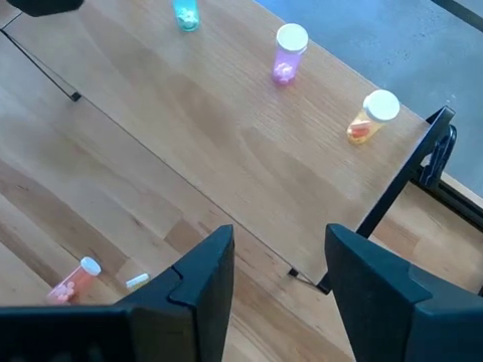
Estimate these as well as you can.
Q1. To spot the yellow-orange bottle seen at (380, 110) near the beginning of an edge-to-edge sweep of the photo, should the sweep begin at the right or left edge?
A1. Right

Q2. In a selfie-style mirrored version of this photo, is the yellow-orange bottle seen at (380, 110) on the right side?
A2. No

